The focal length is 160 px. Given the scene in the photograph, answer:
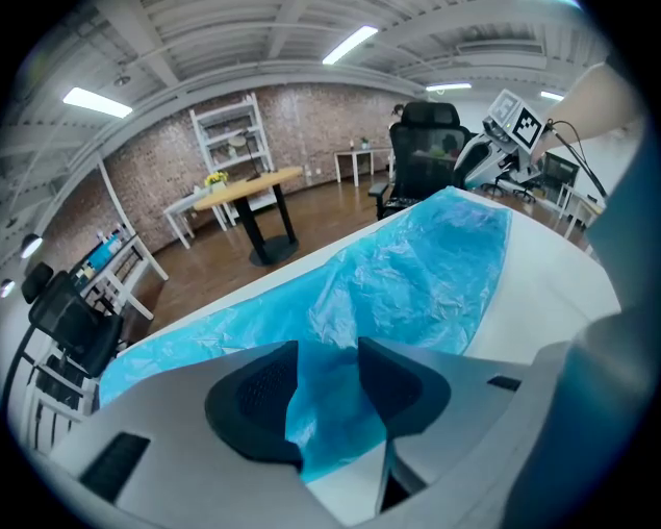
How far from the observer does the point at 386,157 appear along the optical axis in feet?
13.137

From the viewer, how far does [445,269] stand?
0.513 ft

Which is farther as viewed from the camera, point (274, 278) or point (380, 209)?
point (380, 209)

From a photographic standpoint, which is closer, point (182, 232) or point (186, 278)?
point (186, 278)

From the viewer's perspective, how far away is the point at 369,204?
2306 mm

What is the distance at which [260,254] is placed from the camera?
4.611 feet

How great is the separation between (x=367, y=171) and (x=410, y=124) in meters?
3.686

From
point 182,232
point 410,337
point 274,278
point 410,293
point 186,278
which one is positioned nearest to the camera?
point 410,337

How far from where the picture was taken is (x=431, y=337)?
10.9 centimetres

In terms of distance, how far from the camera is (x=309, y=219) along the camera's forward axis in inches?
85.43

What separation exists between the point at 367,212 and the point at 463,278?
2119 mm

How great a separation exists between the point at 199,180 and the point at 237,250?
195.0 cm

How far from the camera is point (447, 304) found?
0.126 metres

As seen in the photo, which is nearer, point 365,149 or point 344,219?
point 344,219

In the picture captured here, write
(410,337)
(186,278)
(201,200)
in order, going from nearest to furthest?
(410,337) → (201,200) → (186,278)

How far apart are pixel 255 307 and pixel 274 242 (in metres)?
1.755

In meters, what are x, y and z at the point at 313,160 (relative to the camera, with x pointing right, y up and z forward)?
(-0.366, 2.344, 3.143)

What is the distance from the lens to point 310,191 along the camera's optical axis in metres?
3.316

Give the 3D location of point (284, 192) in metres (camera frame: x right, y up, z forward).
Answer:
(-1.014, 1.612, 3.219)

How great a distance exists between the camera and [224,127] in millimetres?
1917

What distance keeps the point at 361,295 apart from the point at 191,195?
3171mm

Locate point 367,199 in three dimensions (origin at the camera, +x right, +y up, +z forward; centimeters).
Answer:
(63.4, 109.3, 248.9)

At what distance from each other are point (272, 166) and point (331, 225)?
1579 mm
